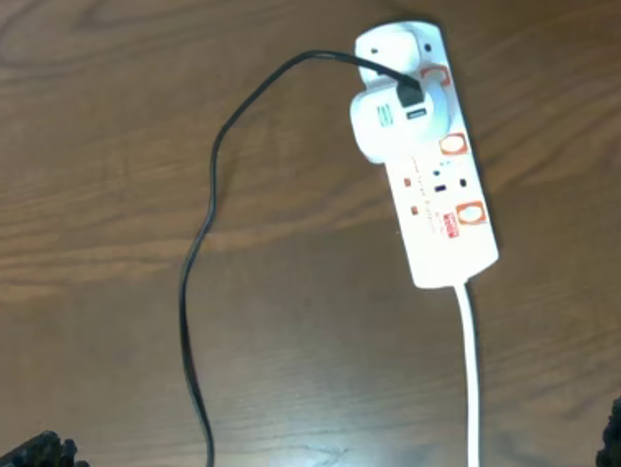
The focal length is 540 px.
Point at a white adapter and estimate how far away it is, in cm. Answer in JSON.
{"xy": [411, 137], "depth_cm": 37.5}
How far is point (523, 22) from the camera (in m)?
0.42
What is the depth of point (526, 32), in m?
0.42
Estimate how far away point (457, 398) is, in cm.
41.1
